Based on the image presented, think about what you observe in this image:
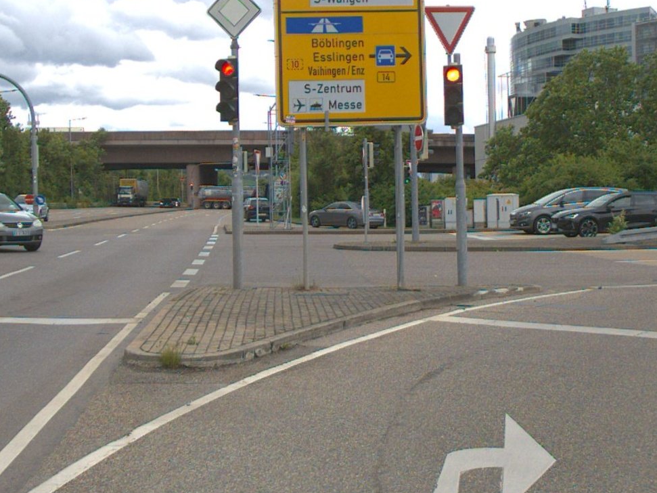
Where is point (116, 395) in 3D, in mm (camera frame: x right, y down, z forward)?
(-1637, 1091, 8479)

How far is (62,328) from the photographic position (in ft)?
41.0

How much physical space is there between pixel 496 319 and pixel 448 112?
4584mm

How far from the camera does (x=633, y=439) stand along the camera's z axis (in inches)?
276

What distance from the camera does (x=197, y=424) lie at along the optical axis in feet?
24.4

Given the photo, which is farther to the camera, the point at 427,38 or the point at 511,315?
the point at 427,38

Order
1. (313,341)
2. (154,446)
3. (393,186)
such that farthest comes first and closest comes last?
(393,186) > (313,341) > (154,446)

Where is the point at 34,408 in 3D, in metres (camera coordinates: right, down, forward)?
(-2.11, 1.10, 7.91)

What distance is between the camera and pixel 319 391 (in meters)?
8.62

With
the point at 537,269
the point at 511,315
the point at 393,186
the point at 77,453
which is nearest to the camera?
the point at 77,453

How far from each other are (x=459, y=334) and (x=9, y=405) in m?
5.41

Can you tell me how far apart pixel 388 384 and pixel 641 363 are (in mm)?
2670

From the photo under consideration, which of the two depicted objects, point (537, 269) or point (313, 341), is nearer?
point (313, 341)

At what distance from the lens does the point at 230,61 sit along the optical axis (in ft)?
52.5

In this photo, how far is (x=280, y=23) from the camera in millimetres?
16212

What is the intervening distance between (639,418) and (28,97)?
4126 centimetres

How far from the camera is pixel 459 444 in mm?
6991

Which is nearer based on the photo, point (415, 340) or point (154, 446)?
point (154, 446)

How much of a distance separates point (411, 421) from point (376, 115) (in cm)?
929

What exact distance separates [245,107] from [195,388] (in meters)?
7.86

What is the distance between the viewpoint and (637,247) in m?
29.4

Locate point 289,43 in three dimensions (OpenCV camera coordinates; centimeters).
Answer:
(-58, -288, 1616)

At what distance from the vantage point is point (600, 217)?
35.8 m
